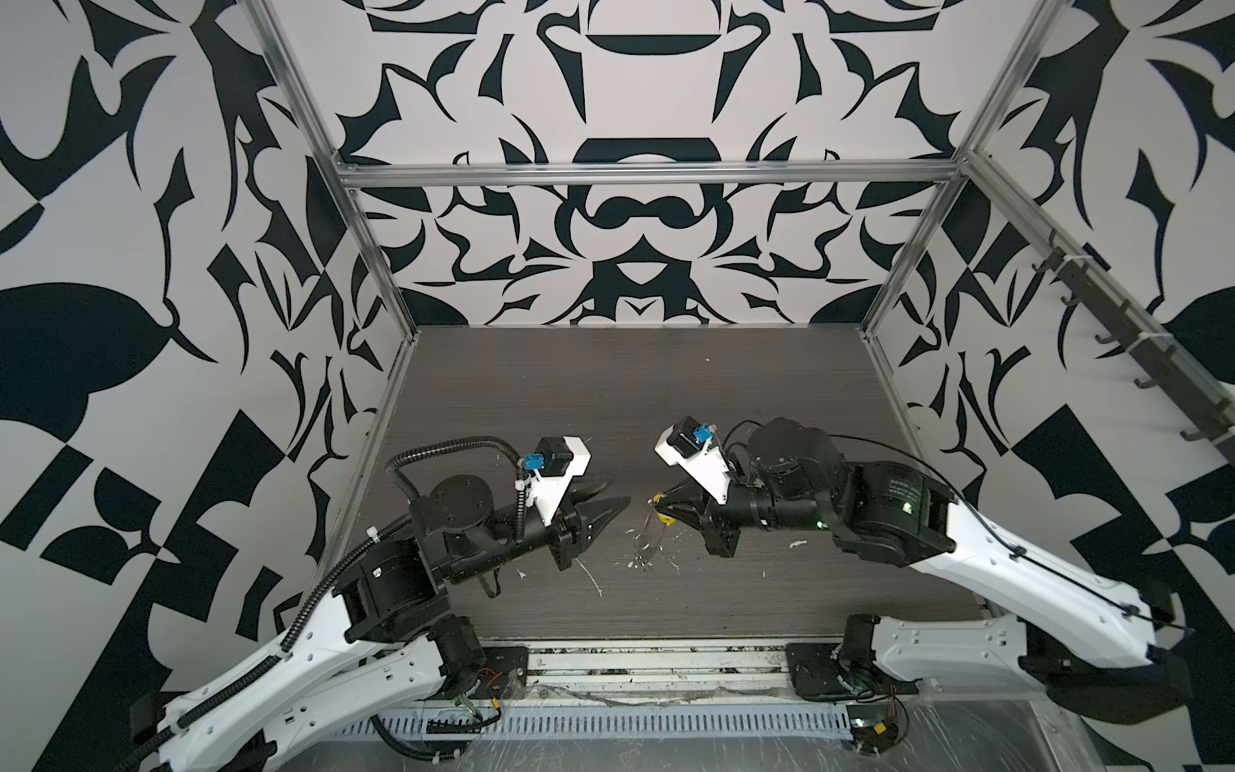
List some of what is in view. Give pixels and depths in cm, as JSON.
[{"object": "white slotted cable duct", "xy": [832, 718], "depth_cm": 71.4}]
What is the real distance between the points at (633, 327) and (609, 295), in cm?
10.4
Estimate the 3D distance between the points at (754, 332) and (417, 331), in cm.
86.2
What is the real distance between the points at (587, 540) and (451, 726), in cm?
44.6
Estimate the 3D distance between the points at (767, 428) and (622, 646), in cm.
52.3
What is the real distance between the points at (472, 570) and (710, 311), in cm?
93.1
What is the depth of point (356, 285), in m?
1.05
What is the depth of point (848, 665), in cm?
66.7
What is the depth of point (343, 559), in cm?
47.3
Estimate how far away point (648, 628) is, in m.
0.80
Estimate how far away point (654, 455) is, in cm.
51.9
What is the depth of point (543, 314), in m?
1.25
